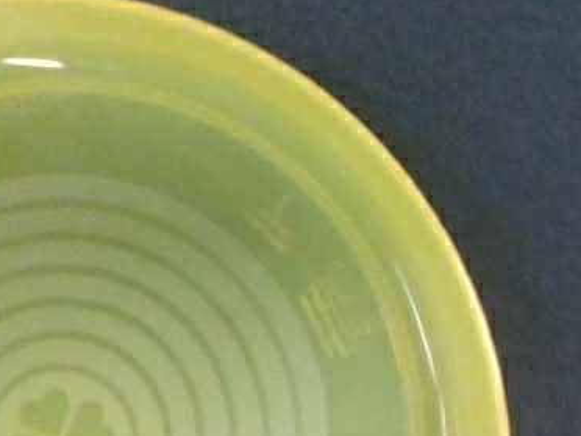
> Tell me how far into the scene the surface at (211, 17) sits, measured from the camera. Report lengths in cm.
The surface at (211, 17) has a depth from the camera of 20.5 cm.
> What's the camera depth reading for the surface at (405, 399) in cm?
The picture puts the surface at (405, 399) at a depth of 20.1 cm.
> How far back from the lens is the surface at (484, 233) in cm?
From the lens, the surface at (484, 233) is about 20.4 cm away.
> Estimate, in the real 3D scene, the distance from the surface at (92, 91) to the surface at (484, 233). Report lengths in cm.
Measured in 3D, the distance from the surface at (92, 91) to the surface at (484, 233) is 9.0 cm.
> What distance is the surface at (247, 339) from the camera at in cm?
Relative to the camera, the surface at (247, 339) sits at a depth of 20.5 cm.
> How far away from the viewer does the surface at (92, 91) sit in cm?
Along the camera's viewing axis, the surface at (92, 91) is 20.4 cm out.
